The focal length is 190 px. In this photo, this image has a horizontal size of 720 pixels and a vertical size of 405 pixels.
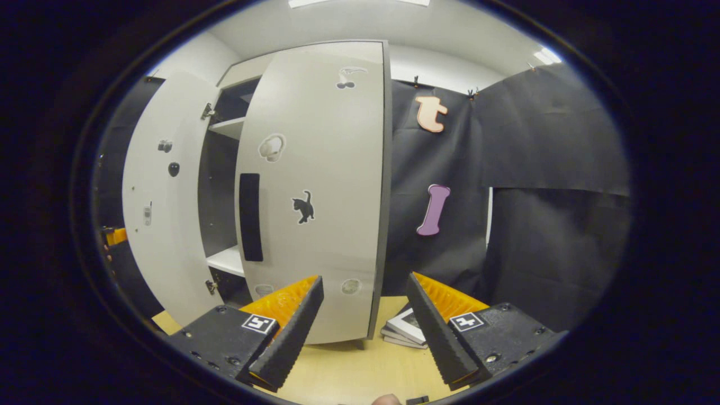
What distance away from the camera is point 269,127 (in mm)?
293

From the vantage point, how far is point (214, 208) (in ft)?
1.403

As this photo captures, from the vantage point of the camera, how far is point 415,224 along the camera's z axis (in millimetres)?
885

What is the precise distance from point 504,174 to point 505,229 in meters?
0.302

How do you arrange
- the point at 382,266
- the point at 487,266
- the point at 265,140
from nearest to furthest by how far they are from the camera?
the point at 265,140 → the point at 382,266 → the point at 487,266

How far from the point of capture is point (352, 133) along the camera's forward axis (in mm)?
318

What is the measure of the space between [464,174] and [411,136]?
375 mm

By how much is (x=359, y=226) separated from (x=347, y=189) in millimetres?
84

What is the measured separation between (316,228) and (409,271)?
0.768 meters

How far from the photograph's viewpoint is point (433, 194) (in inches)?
34.28

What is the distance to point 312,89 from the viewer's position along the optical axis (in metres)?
0.292

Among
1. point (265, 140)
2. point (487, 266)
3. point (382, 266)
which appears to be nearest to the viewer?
point (265, 140)

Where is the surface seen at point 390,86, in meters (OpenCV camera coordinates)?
(0.067, -0.306, 0.315)

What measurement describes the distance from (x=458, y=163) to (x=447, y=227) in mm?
403

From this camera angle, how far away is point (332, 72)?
291mm

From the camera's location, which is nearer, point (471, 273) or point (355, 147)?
point (355, 147)

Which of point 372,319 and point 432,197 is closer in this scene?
point 372,319

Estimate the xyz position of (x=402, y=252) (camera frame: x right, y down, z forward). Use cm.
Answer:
(22.0, 27.7, 89.9)

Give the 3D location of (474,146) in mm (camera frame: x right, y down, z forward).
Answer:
(658, -393, 832)

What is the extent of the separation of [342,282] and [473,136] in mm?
1071

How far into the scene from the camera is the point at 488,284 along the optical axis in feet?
2.269

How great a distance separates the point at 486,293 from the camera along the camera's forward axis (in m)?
0.687

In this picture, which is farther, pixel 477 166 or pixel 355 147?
pixel 477 166
